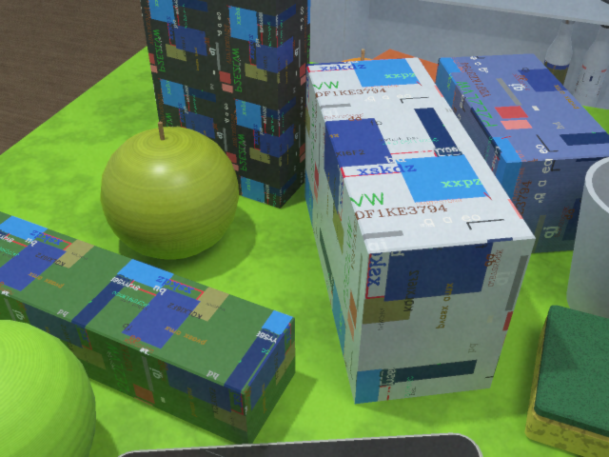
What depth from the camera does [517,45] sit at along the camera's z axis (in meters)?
1.716

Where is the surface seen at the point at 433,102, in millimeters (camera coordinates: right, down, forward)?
(66, -65, 330)

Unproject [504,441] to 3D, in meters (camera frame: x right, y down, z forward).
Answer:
(0.089, 0.095, 0.285)

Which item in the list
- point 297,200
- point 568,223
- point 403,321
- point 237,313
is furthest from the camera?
point 297,200

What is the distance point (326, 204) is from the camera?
13.06 inches

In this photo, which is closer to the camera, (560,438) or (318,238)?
(560,438)

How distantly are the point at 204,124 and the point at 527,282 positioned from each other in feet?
0.710

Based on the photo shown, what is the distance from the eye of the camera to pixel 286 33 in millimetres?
351

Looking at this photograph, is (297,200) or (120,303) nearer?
(120,303)

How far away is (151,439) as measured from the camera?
0.285m

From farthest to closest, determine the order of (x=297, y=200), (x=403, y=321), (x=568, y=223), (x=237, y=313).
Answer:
(x=297, y=200)
(x=568, y=223)
(x=237, y=313)
(x=403, y=321)

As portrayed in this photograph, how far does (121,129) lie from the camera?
1.615ft

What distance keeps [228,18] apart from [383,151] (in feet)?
0.408

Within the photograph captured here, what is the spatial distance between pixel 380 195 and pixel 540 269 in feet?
0.504

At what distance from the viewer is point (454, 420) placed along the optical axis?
0.963 ft

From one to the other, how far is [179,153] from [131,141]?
3.1cm

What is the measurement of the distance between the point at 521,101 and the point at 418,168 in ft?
0.467

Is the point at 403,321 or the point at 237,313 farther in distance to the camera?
the point at 237,313

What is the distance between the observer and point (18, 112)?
2199 mm

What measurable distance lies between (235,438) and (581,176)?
0.748ft

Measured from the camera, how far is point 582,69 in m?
1.602

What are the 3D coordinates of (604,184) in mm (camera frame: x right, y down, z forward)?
(155, -23, 331)

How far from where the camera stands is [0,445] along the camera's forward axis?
0.214 m
